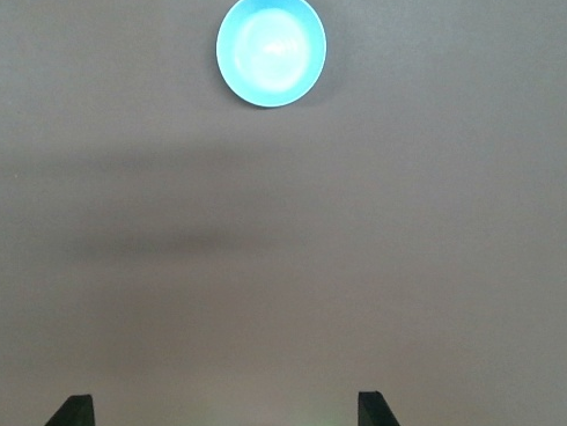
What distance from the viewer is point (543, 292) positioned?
62.4 centimetres

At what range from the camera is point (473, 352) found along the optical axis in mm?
648

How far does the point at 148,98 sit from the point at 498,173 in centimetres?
44.3

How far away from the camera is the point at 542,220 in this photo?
596 millimetres

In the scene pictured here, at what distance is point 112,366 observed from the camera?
25.32 inches

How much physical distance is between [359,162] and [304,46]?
153 millimetres

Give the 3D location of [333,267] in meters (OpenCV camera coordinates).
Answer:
(0.067, 0.075, 0.609)

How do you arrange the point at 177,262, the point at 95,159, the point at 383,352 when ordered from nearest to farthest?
the point at 95,159 → the point at 177,262 → the point at 383,352

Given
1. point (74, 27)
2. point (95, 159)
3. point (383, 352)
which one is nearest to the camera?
point (74, 27)

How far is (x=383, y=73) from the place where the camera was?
21.39 inches

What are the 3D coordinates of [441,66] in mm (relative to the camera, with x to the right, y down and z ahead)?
(184, -171, 543)

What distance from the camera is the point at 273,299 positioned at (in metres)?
0.619

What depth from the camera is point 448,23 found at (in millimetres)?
531

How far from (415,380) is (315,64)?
1.532 feet

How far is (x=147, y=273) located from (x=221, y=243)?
113 millimetres

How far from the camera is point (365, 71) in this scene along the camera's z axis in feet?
1.780

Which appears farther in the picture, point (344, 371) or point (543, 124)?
point (344, 371)

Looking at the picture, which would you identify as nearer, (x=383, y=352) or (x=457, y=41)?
(x=457, y=41)

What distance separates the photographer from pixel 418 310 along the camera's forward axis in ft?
2.063

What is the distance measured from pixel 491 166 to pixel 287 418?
1.516ft

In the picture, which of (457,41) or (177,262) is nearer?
(457,41)

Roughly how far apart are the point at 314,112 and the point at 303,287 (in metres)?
0.232

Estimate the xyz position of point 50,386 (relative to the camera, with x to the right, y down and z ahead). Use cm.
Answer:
(-35.8, 26.6, 65.1)
